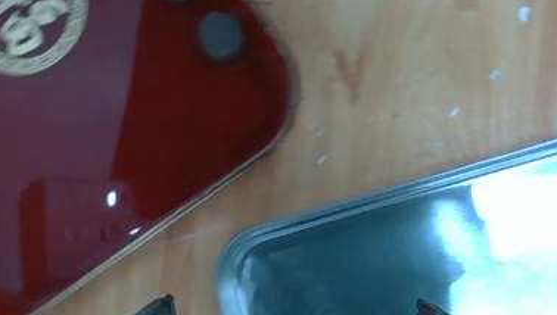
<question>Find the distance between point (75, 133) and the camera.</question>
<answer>28 cm.</answer>
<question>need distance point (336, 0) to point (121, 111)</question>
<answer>10 cm.</answer>
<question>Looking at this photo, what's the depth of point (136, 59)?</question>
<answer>28 cm.</answer>
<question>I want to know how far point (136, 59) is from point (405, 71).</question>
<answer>11 cm.</answer>
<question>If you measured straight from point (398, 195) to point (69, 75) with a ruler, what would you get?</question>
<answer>15 cm.</answer>
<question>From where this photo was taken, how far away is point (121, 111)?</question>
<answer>27 cm.</answer>
